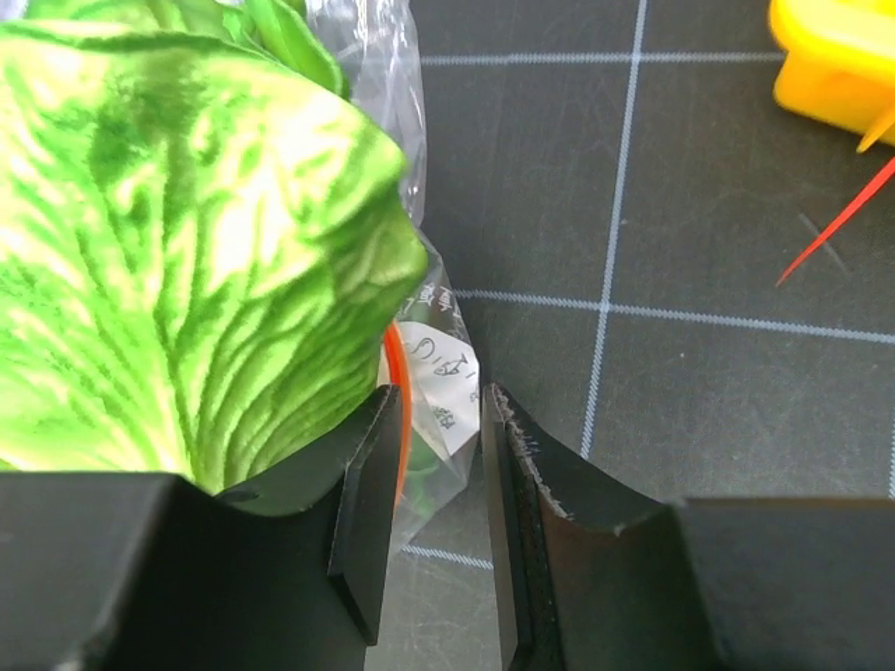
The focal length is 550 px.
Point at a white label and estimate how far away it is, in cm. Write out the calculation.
Pixel: (442, 362)
Edges: (424, 324), (475, 432)
Size in the image = sqrt((475 - 424)^2 + (432 - 324)^2) = 119 px
Actual size: about 4.7 cm
Distance = focal length * actual size / size in the image = 550 * 4.7 / 119 = 21.7 cm
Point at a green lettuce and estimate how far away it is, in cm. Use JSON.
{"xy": [213, 255], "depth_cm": 9.8}
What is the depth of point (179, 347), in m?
0.097
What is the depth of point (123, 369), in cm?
9.4
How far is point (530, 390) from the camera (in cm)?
22.1
